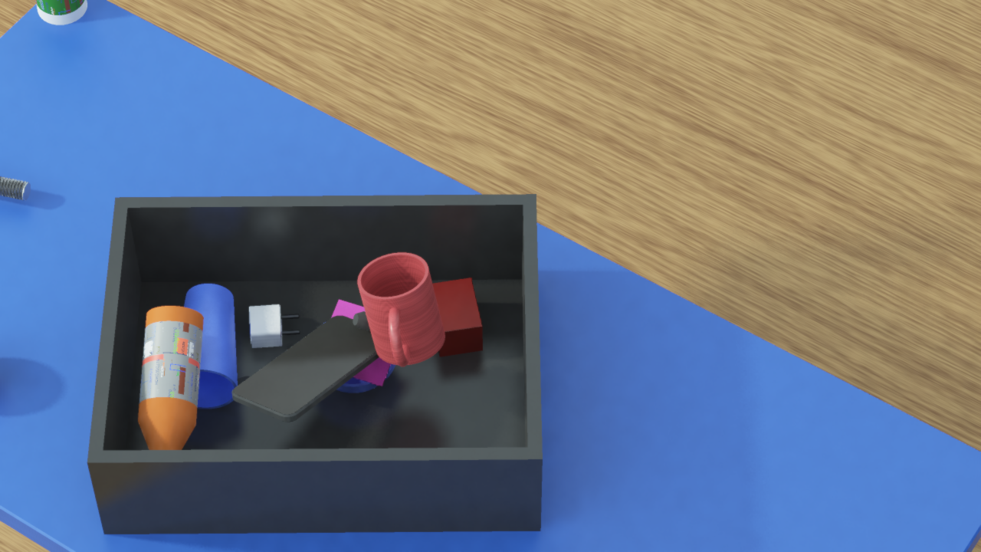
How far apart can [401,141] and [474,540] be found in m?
1.260

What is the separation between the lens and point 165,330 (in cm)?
231.2

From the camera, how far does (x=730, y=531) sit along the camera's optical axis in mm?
2321

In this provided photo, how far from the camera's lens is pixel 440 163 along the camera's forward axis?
347.2 centimetres

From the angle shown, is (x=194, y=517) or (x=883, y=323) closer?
(x=194, y=517)

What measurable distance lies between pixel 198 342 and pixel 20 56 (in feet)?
1.681

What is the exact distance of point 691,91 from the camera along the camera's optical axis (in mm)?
3550

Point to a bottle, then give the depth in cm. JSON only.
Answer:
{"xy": [170, 376], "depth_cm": 229.4}

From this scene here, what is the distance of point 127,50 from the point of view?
268.3 centimetres

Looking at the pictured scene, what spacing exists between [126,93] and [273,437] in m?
0.466

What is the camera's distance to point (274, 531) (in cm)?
231.9

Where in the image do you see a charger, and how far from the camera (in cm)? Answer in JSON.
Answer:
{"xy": [268, 326], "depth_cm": 242.9}

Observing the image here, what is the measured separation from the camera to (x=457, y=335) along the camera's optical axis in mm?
2414

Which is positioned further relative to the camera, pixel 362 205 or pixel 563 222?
pixel 563 222

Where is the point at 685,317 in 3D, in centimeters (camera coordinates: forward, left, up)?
(246.8, -19.0, -4.1)

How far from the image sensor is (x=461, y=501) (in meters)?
2.280

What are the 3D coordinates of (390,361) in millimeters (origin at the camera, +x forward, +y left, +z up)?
(2324, 92, -78)

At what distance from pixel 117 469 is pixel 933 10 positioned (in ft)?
5.887

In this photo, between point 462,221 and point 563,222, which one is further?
point 563,222
